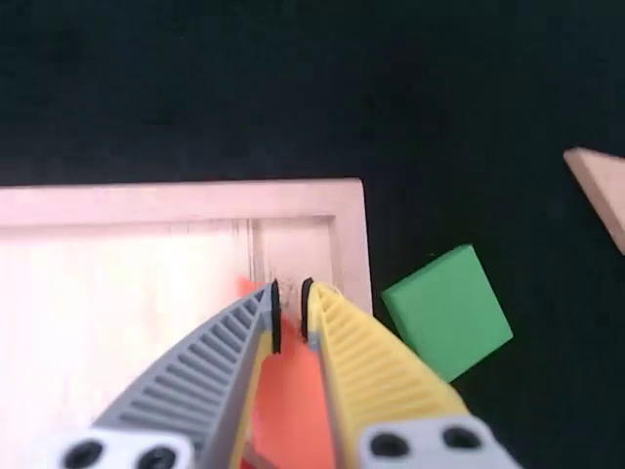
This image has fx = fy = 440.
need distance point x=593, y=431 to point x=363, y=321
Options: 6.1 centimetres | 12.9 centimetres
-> 12.9 centimetres
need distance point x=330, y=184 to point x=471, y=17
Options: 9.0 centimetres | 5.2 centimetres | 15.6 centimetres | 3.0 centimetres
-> 9.0 centimetres
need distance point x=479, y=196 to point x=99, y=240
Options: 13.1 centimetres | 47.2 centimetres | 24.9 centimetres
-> 13.1 centimetres
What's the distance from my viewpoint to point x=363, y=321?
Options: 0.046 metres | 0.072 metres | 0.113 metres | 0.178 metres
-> 0.113 metres
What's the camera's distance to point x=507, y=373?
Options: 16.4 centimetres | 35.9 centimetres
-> 16.4 centimetres
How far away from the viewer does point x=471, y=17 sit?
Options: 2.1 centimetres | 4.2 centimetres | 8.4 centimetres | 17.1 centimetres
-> 17.1 centimetres
